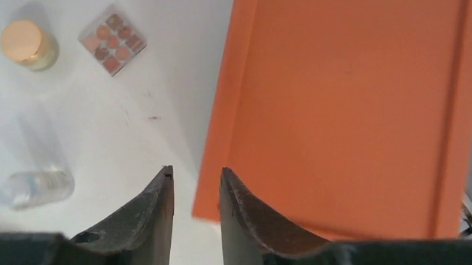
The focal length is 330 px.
(1) Along the approach vector, what's the offset from the TCP to the palette? No need to be exact.
Solution: 30 cm
(2) Tell me whether the palette is left or right of the end effector.
Solution: left
